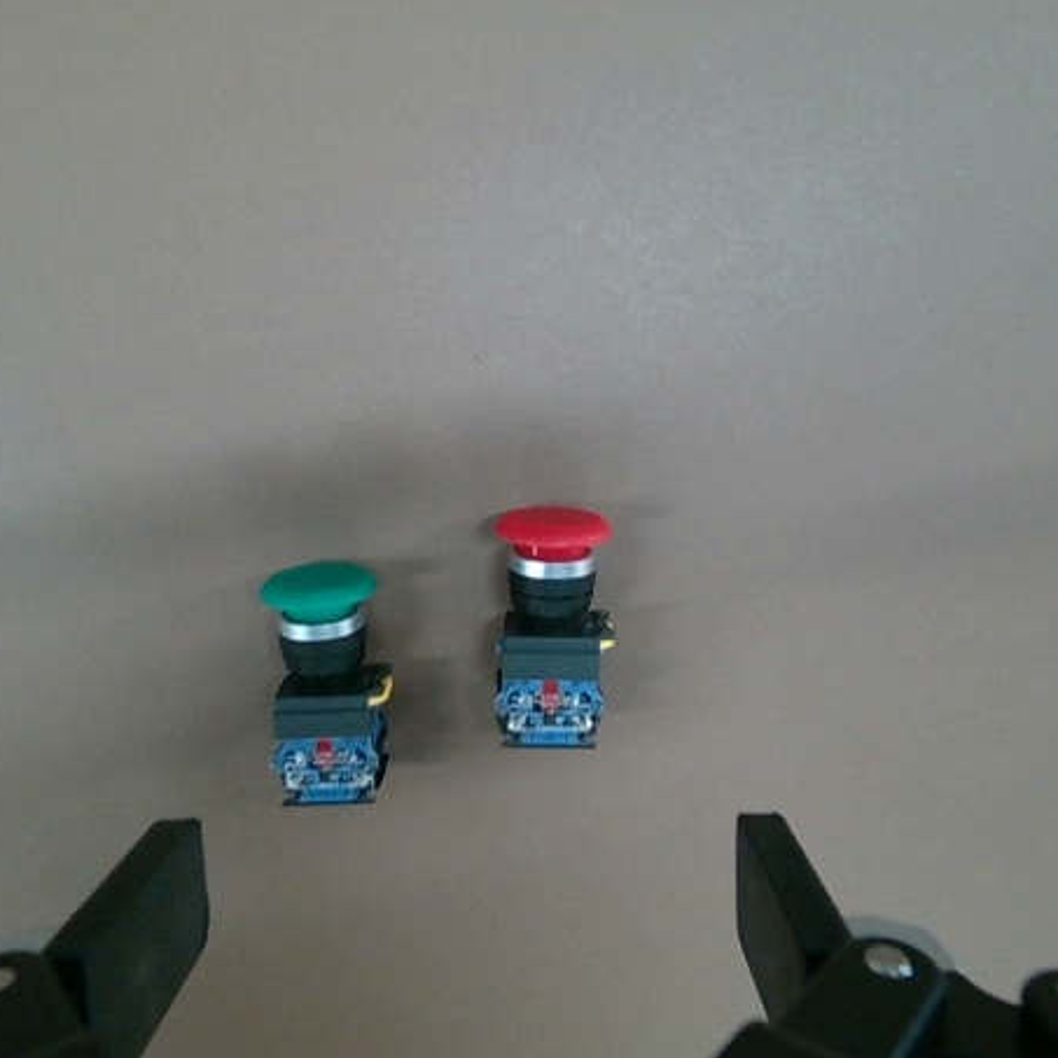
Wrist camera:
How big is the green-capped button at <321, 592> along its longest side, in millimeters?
36mm
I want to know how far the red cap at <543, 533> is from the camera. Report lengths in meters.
0.297m
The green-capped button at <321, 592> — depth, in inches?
11.8in
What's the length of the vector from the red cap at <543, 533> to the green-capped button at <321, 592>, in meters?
0.076m
